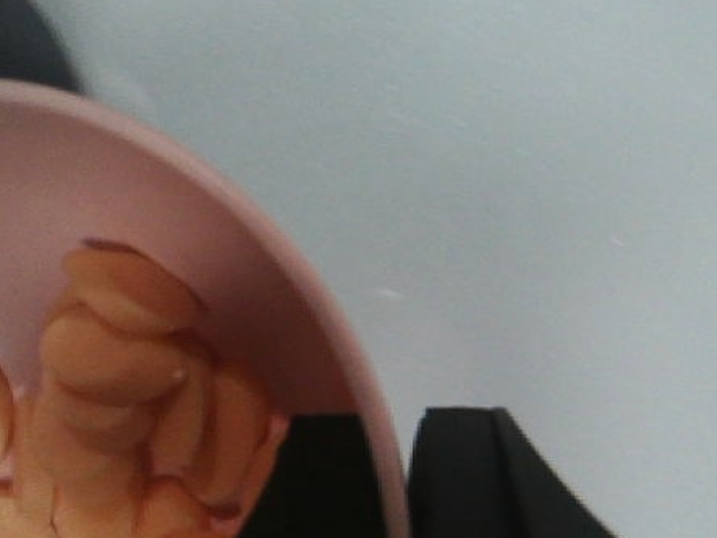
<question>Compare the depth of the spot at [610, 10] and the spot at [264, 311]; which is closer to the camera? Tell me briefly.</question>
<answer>Closer: the spot at [264, 311]</answer>
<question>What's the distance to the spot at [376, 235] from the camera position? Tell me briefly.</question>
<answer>Around 30.3cm.</answer>
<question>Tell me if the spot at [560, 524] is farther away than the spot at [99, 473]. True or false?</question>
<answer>False.</answer>
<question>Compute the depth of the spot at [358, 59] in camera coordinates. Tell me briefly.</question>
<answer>It's about 31.1cm away.</answer>
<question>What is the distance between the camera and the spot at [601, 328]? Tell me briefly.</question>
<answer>It's roughly 28.5cm from the lens.</answer>
